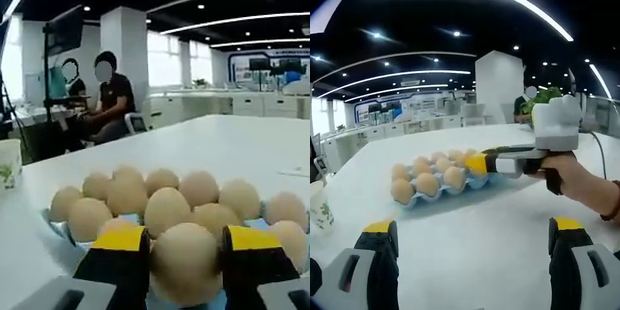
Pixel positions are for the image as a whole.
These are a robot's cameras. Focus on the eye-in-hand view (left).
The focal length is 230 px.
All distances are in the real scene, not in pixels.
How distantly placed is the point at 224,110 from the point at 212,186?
11.207ft

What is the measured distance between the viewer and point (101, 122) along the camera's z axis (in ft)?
6.287

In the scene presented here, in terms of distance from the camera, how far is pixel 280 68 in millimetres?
4505

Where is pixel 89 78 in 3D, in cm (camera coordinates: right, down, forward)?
(-157.4, -172.0, 485.2)

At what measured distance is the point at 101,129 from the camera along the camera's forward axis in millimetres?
1904

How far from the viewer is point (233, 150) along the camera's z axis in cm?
48.4

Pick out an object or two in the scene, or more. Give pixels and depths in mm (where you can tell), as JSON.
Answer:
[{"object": "cup", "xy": [6, 161], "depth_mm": 293}, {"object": "egg tray", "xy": [308, 227]}, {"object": "brown egg", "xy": [185, 259], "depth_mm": 95}]

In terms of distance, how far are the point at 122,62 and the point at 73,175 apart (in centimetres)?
402.4

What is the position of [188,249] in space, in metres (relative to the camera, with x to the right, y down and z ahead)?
(0.014, 0.044, 0.096)

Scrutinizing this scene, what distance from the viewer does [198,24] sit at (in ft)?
15.845

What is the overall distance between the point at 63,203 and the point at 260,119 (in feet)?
2.745

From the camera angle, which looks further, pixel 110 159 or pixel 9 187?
pixel 110 159

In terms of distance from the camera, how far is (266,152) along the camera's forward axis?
1.440ft

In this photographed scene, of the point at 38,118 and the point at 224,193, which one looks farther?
the point at 38,118

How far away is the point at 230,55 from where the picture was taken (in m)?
5.628

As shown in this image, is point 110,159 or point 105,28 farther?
point 105,28

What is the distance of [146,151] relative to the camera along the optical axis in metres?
0.535

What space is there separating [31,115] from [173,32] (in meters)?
4.749
